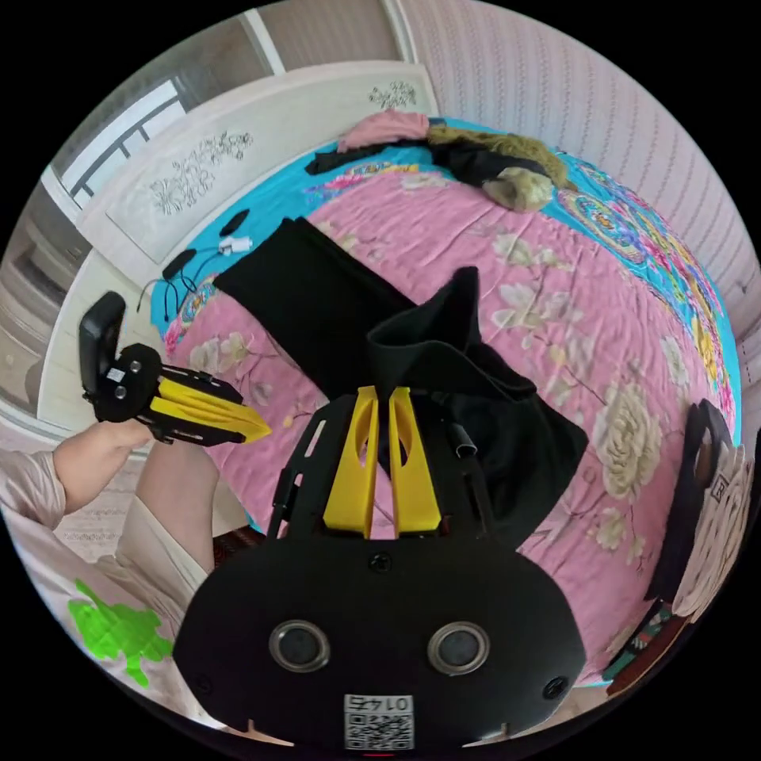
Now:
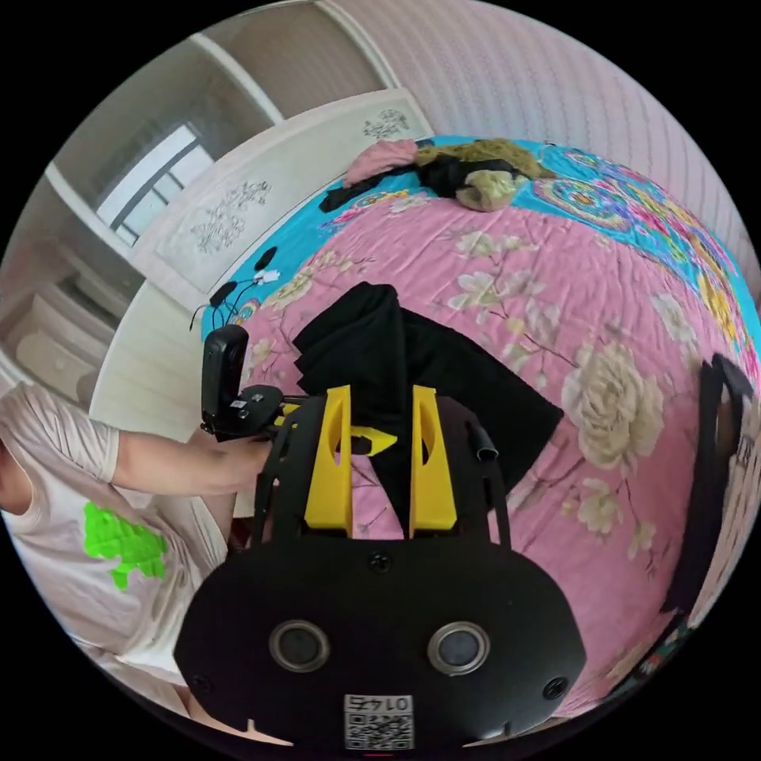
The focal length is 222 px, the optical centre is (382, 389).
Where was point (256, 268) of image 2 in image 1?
[222, 233]
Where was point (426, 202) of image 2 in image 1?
[445, 184]
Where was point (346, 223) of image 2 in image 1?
[341, 190]
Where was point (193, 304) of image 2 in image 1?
[143, 277]
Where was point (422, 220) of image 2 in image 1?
[444, 205]
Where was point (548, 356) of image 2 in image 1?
[584, 392]
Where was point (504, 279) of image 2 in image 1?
[545, 298]
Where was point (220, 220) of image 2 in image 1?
[187, 175]
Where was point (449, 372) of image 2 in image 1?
[506, 411]
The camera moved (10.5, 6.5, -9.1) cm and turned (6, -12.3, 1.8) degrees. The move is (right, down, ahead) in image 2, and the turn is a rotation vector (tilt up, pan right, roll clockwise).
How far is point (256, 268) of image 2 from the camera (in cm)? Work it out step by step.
In image 1: (222, 233)
Lens distortion: too large to triangulate
Estimated depth ≈ 74.7 cm
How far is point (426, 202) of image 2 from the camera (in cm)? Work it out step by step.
In image 1: (445, 184)
Lens distortion: too large to triangulate
Estimated depth ≈ 52.1 cm
